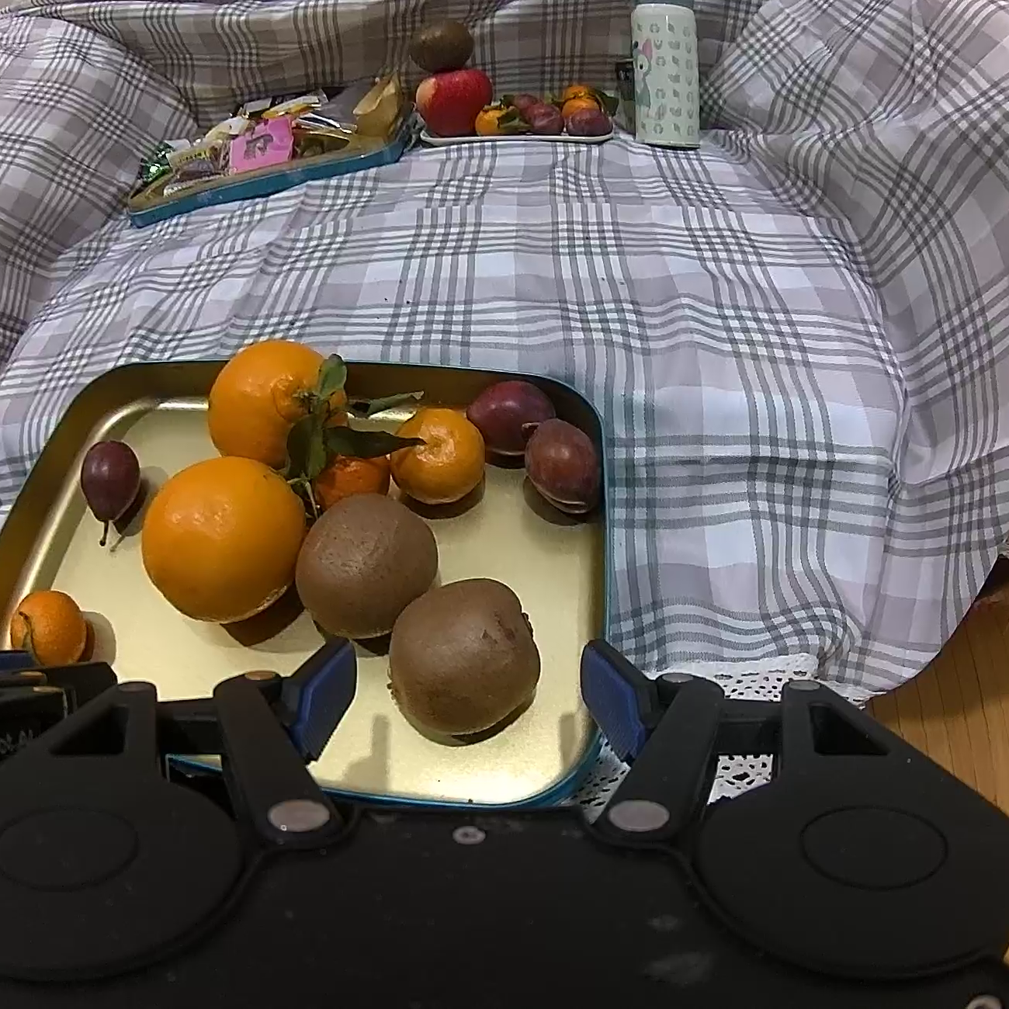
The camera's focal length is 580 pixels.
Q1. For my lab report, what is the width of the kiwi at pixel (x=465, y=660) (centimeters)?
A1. 5.4

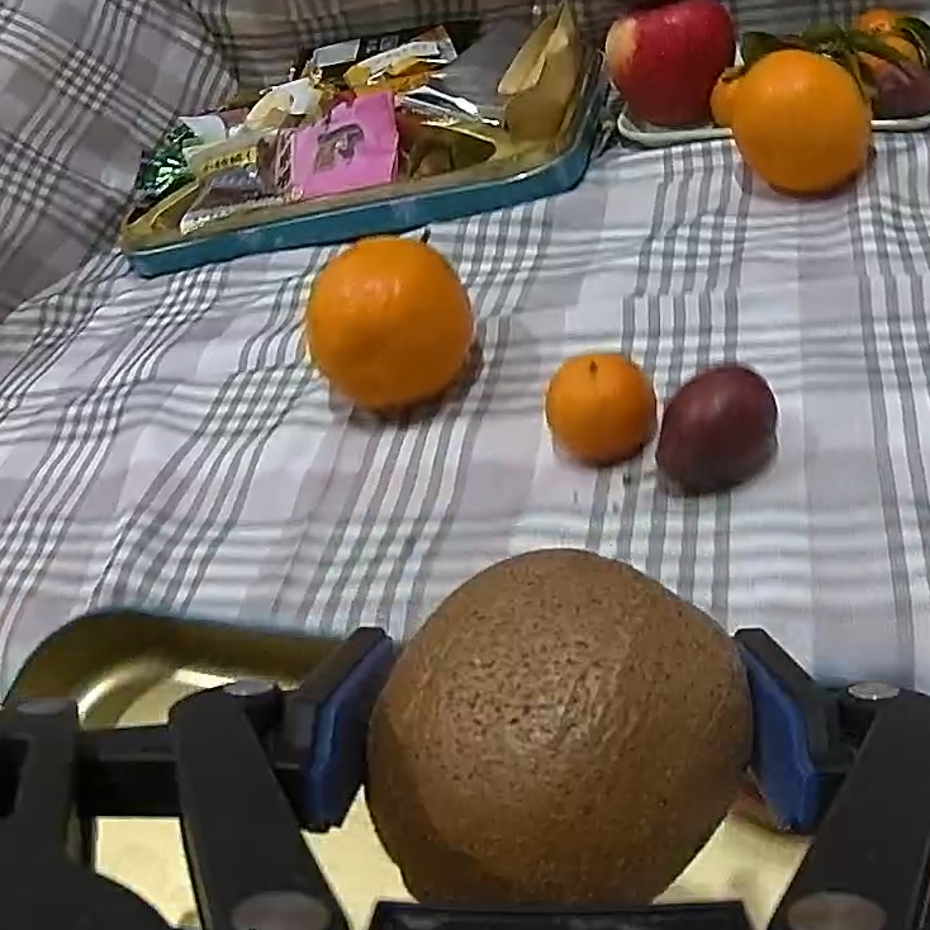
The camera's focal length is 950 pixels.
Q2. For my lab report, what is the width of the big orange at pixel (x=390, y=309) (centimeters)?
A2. 6.6

